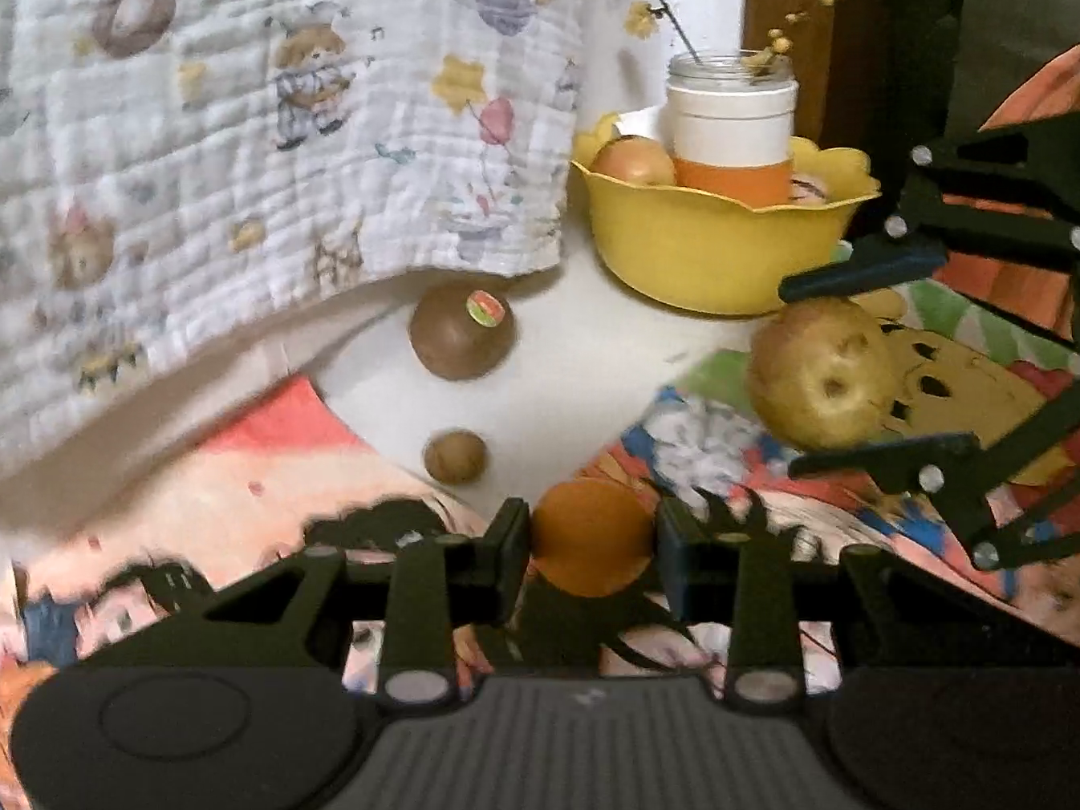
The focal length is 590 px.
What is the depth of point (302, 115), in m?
0.225
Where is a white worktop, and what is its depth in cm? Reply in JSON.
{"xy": [562, 368], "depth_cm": 35.0}
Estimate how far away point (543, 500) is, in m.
0.166
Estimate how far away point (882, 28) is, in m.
0.509
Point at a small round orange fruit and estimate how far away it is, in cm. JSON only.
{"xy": [590, 548], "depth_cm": 15.6}
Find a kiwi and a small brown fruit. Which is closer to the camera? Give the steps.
Kiwi: at (462, 332), depth ≈ 31.5 cm
Small brown fruit: at (456, 456), depth ≈ 26.3 cm
Depths: 26.3 < 31.5
Closer to the camera: small brown fruit
